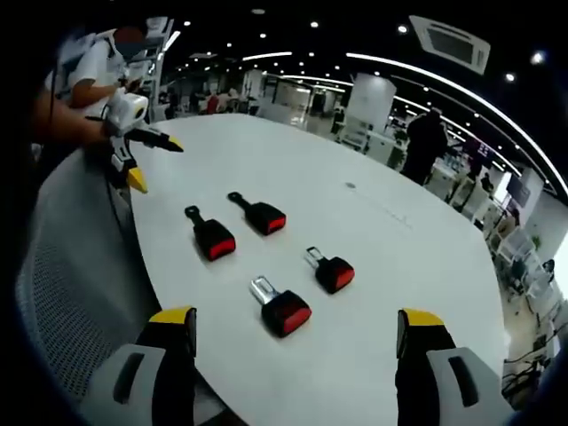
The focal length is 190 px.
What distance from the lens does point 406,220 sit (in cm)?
52.0

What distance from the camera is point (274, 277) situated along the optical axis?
0.281m

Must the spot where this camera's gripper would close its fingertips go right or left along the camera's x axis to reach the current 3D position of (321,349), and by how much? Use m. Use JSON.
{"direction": "right", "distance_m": 0.037}

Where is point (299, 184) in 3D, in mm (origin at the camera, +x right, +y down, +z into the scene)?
(28, -104, 553)

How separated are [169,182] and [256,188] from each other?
0.826 feet

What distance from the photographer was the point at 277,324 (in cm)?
20.2

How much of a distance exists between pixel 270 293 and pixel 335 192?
0.393 m

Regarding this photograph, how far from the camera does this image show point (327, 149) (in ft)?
3.223

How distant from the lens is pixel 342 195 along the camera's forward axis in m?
0.550

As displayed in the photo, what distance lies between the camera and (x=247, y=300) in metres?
0.240

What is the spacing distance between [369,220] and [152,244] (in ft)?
1.645

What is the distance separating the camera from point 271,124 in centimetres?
131.4

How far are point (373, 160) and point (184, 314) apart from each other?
1.202 m

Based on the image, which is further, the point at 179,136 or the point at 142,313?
the point at 179,136

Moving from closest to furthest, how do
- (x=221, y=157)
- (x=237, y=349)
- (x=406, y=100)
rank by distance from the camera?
(x=237, y=349) < (x=221, y=157) < (x=406, y=100)

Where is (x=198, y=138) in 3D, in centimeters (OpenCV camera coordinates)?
(-45.8, -40.5, 79.9)

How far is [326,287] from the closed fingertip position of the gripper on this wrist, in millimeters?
171

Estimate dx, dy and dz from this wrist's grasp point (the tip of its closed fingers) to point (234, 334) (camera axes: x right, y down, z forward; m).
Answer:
(-0.073, 0.082, 0.071)

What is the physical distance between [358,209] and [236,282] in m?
0.384

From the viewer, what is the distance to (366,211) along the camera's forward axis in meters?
0.502

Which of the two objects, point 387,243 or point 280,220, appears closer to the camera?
point 280,220

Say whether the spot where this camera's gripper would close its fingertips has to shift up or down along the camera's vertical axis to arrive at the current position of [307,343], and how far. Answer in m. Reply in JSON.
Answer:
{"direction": "down", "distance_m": 0.099}

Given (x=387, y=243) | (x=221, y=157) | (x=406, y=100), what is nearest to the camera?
(x=387, y=243)

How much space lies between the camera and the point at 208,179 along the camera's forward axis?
0.478 metres

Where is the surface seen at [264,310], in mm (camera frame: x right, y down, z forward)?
(-33, 115, 217)

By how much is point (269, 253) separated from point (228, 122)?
1.258 m
